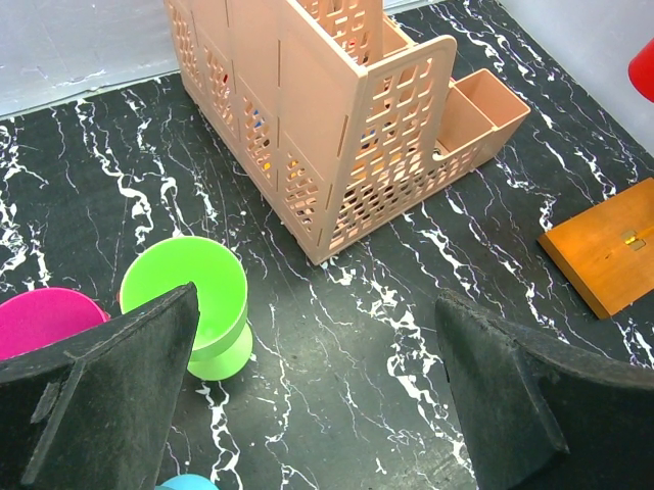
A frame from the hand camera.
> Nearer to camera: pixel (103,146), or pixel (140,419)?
pixel (140,419)
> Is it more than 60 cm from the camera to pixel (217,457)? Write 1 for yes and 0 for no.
0
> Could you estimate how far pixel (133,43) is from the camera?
53 cm
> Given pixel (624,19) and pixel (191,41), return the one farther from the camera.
pixel (624,19)
